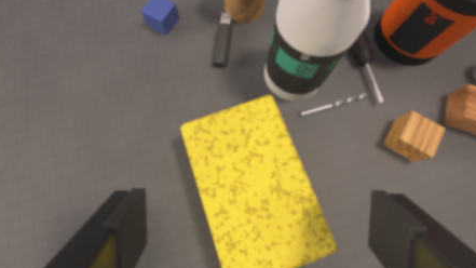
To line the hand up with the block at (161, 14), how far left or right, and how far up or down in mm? You'd go 73 mm left and 108 mm up.
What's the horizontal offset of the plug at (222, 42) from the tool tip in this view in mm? Should be 21 mm left.
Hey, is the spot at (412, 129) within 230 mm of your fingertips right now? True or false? True
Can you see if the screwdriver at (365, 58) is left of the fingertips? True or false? False
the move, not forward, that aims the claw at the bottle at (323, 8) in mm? The offset is 32 mm right and 95 mm up.
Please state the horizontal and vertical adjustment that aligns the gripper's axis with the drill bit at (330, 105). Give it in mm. Roughly 66 mm right and 34 mm up.
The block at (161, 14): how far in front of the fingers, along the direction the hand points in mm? 124 mm from the fingertips.
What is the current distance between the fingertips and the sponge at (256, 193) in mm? Around 44 mm to the sponge at (256, 193).
